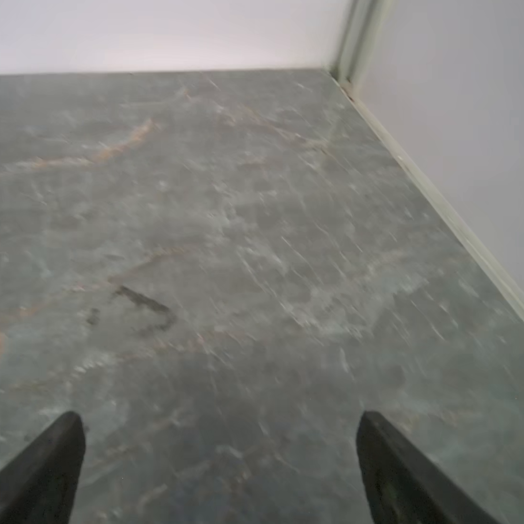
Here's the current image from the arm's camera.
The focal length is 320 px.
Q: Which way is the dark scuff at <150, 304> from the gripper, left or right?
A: left
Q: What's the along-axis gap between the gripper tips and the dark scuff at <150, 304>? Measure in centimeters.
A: 9
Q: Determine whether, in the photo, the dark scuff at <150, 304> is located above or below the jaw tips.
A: above
